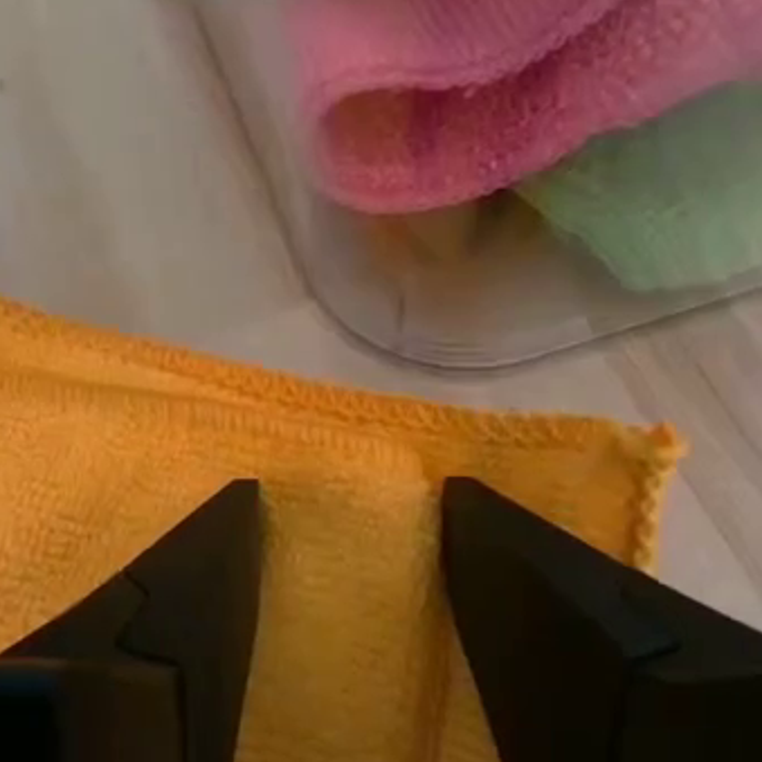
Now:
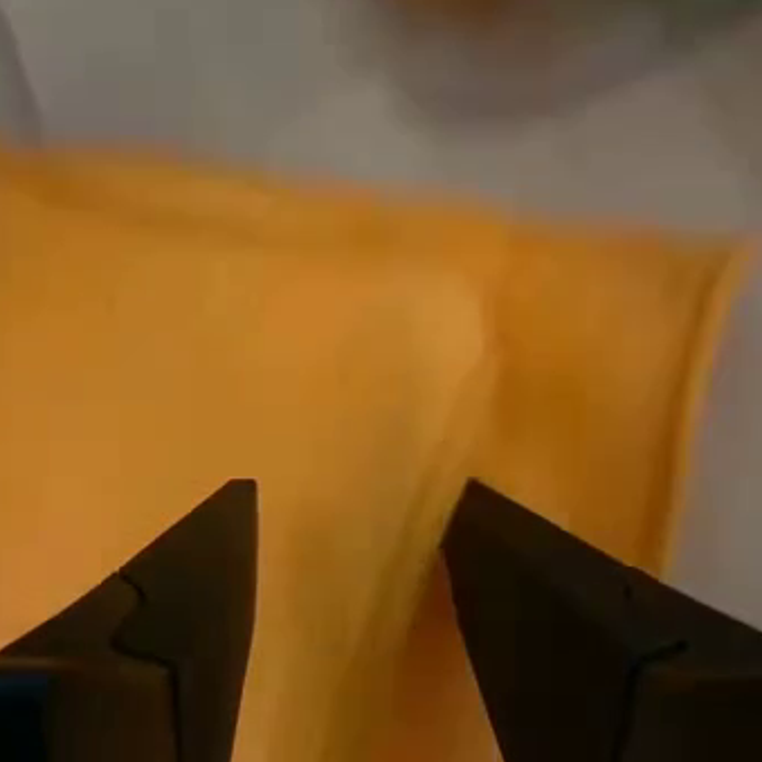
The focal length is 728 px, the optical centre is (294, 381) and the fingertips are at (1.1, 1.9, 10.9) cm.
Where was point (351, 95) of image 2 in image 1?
[283, 320]
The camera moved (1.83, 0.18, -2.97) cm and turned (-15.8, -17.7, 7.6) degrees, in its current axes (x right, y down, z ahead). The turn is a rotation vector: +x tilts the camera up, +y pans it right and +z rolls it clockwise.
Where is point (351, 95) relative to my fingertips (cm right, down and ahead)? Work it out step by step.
In image 1: (283, 320)
Lens distortion: small
Corrected for the turn = (283, 320) rotated by (15.8, 17.7, -7.6) degrees = (498, 85)
Shift in x = 498 - 351 = 147 px
Pixels from centre = 498 - 294 = 204 px
Depth = (focal length * move right - pixels from centre * move ahead) / shift = (728 * 1.83 - 204 * (-2.97)) / 147 = (1332.24 - (-605.88)) / 147 = 1938.12 / 147 = 13.2 cm
Right of the camera = (x - centre x) * depth / focal length = (351 - 294) * 13.2 / 728 = 1.0 cm
Down from the camera = (y - centre y) * depth / focal length = (95 - 381) * 13.2 / 728 = -5.2 cm
Offset = (right, down, depth) - fingertips = (1.0, -5.2, 13.2) - (1.1, 1.9, 10.9) = (-0.1, -7.1, 2.3) cm
Would the fingertips close on that exact spot? no
